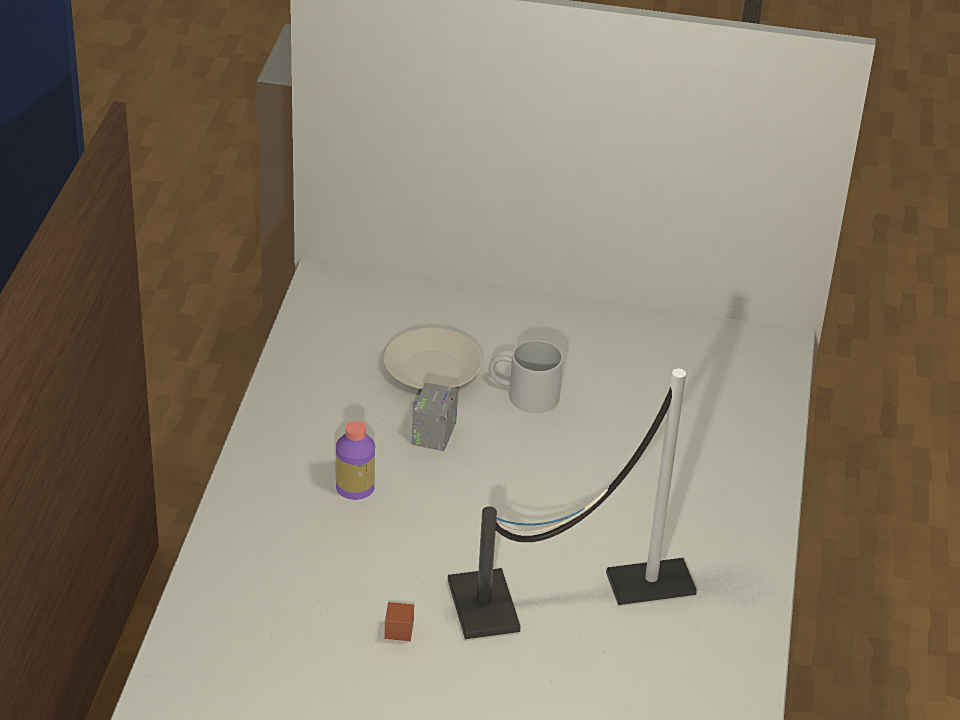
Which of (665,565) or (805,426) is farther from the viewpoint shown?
(805,426)

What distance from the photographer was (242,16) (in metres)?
5.754

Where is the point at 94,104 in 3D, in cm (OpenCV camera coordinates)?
(-99.6, -66.0, 537.7)

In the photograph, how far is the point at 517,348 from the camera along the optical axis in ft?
10.835

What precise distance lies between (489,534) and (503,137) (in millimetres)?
785

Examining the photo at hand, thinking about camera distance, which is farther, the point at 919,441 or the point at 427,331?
the point at 919,441

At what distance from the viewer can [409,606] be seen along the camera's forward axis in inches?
114.90

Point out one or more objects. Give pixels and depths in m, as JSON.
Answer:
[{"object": "block", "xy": [399, 621], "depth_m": 2.895}, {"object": "box", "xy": [434, 416], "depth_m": 3.189}]

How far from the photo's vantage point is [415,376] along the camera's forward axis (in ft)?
11.026

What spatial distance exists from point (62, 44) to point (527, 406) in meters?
1.248

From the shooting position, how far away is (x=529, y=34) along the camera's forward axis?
324.7 cm

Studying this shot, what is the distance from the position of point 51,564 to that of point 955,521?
1.893 meters

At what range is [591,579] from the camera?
302.7cm

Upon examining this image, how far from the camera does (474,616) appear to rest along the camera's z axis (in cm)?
293.9

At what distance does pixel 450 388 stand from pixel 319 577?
401mm

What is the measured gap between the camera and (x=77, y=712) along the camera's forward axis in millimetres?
3730

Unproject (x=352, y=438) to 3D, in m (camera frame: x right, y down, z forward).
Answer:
(-0.189, 0.116, 3.078)

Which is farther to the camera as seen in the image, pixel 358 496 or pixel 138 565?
pixel 138 565
